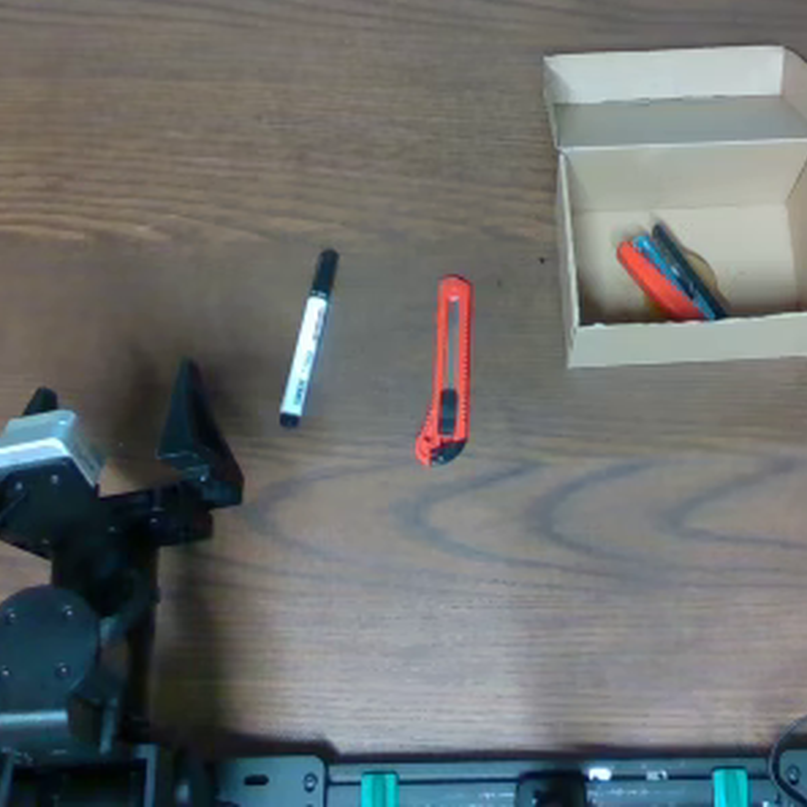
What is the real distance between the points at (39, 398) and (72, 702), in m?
0.228
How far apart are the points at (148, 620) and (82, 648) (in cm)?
9.9
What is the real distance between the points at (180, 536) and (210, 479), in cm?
4.8
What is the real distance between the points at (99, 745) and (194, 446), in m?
0.160
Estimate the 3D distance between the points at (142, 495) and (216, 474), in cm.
4.2
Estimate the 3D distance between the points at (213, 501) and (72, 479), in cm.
8.3
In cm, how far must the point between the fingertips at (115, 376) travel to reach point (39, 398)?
4.6
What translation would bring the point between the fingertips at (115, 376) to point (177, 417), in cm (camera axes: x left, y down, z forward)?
-5.1, 2.1, -4.9
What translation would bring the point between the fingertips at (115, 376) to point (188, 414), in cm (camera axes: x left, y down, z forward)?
-5.7, 1.9, -4.9
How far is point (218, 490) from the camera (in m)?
0.715
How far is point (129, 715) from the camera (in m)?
0.650
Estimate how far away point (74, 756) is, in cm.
63.0
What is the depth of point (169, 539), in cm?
72.3
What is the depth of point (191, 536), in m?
0.721
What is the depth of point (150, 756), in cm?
63.5
